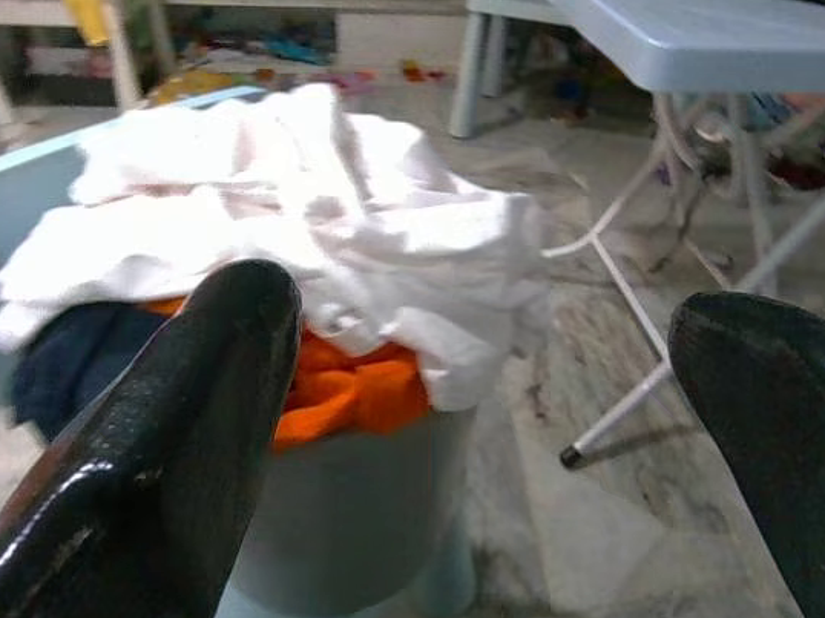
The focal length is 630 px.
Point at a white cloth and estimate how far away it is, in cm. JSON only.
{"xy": [402, 253], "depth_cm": 34.0}
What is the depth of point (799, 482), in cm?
7.2
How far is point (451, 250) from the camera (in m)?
0.344
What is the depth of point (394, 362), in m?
0.335
